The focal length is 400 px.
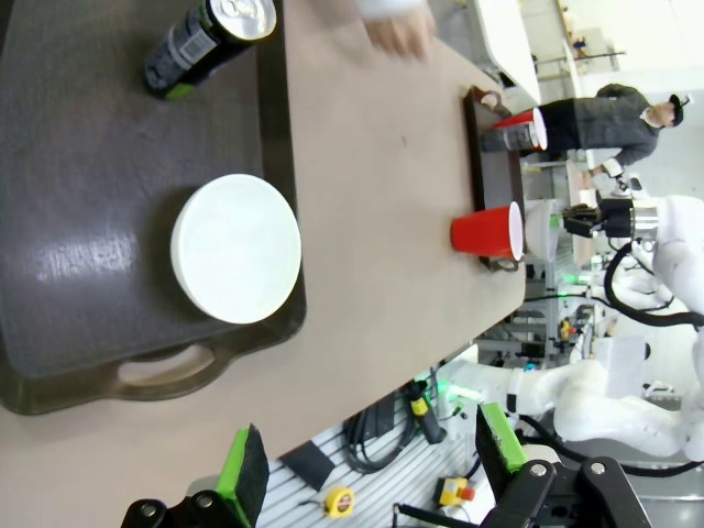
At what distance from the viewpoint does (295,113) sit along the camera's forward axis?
1.326 ft

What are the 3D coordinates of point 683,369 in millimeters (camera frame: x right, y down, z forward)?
(3554, 1059, 3112)

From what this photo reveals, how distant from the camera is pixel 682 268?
0.52 m

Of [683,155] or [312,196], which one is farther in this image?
[683,155]

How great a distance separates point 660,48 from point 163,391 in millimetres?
5371

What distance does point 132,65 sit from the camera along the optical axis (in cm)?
25.9

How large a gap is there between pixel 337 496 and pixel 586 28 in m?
5.29

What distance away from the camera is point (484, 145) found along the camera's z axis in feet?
2.59

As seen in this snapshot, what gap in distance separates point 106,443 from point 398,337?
403 mm

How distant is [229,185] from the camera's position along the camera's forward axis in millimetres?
280

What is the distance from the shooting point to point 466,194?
0.74m

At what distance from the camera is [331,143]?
1.474ft

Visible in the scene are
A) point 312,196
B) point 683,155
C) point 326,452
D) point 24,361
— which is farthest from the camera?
point 683,155

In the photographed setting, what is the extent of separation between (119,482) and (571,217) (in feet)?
2.51

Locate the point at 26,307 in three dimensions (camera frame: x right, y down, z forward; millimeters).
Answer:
(-220, 25, 206)

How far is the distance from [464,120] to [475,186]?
0.452 feet

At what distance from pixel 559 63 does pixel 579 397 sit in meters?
4.36

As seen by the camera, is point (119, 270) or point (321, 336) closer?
point (119, 270)

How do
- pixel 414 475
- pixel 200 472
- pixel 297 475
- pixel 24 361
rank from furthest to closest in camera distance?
1. pixel 414 475
2. pixel 297 475
3. pixel 200 472
4. pixel 24 361

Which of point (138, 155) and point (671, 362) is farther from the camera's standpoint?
point (671, 362)

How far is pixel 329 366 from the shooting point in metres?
0.44

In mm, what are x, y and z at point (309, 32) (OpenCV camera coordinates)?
(-50, -284, 418)

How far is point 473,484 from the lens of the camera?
3.209 ft
